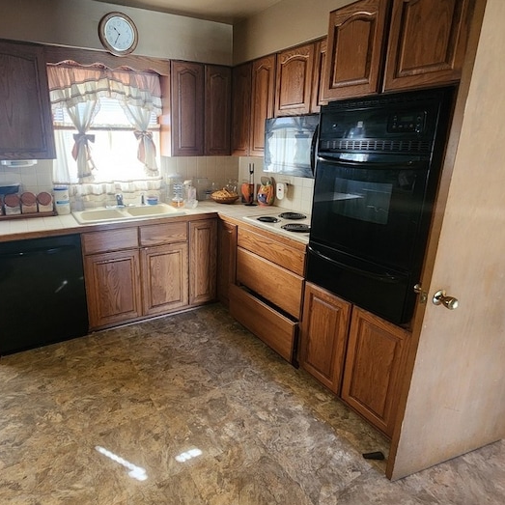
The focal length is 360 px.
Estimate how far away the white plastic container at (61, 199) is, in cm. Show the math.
Endpoints: (60, 184), (62, 215)
True size ≈ 25.5 cm
Size in pixels = √((62 − 60)² + (215 − 184)²) = 31 px
Depth = focal length × true size / size in pixels = 360 × 25.5 / 31 = 296.1 cm
